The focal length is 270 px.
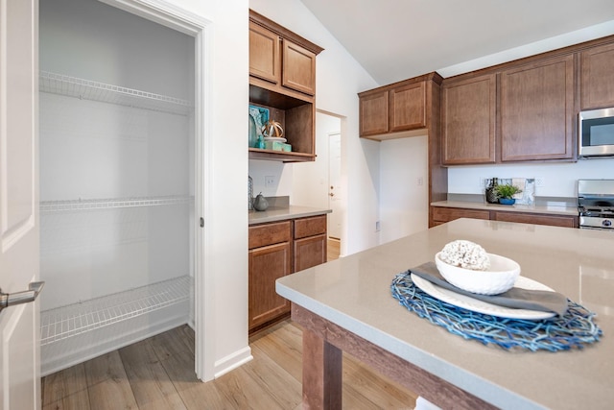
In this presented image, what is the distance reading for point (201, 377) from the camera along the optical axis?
1.60 meters

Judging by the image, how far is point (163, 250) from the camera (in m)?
2.15

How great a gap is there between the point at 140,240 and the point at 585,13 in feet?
14.4

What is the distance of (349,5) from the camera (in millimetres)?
2957

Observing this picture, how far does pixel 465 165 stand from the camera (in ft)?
11.0

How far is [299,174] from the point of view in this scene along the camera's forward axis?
5.58 m

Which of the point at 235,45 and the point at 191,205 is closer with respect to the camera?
the point at 235,45

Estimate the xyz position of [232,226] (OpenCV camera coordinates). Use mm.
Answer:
(-458, 130, 1690)

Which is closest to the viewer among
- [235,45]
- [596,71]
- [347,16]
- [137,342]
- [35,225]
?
[35,225]

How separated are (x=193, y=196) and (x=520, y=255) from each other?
1.93 m

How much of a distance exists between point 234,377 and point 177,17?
6.60ft

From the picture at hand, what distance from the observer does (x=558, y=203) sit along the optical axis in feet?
9.43

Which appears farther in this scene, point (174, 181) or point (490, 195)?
point (490, 195)

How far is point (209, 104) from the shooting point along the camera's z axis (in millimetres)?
1545

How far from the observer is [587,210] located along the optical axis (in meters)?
2.42

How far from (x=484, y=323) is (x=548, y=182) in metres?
3.35

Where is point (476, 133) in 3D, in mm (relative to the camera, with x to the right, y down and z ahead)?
(1893, -794, 3068)

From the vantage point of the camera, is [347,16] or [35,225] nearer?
[35,225]

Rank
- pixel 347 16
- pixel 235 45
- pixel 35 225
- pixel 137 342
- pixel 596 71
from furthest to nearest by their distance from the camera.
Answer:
pixel 347 16
pixel 596 71
pixel 137 342
pixel 235 45
pixel 35 225

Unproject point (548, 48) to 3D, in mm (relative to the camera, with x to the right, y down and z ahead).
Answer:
(2544, -1649, 2895)

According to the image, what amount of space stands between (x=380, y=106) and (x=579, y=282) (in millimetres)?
3228

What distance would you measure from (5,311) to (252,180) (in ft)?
6.83

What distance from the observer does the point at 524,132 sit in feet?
9.14
